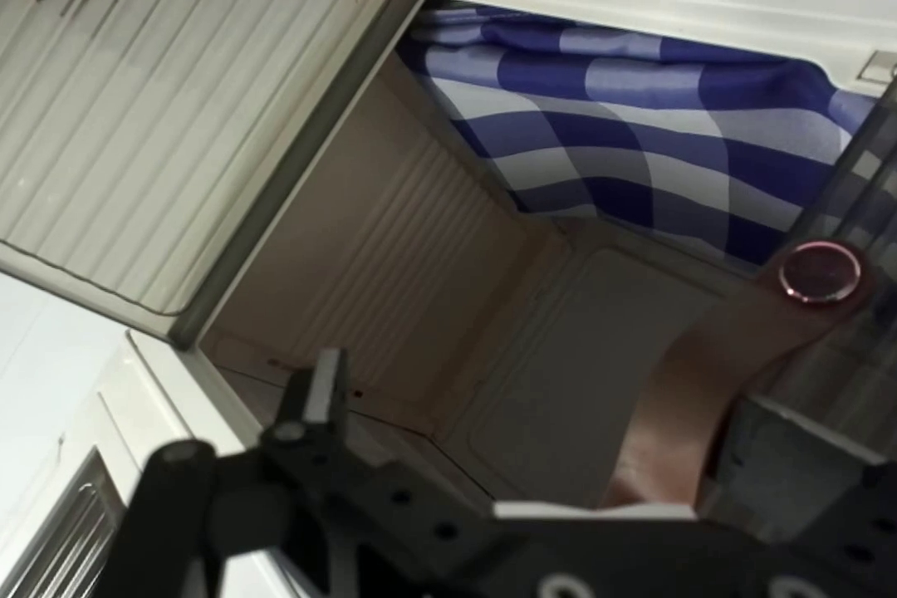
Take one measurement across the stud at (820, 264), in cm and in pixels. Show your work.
True size ~ 1.6 cm
Opposite edges: (820, 241), (820, 306)
Size in pixels = 306 - 241 = 65 px
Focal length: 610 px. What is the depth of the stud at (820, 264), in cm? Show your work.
Depth = focal length * true size / size in pixels = 610 * 1.6 / 65 = 15.0 cm
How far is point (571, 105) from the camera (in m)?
0.269
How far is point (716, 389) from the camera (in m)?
0.141
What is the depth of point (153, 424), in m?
0.265
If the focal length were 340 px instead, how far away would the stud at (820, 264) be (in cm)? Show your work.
Depth = focal length * true size / size in pixels = 340 * 1.6 / 65 = 8.4 cm
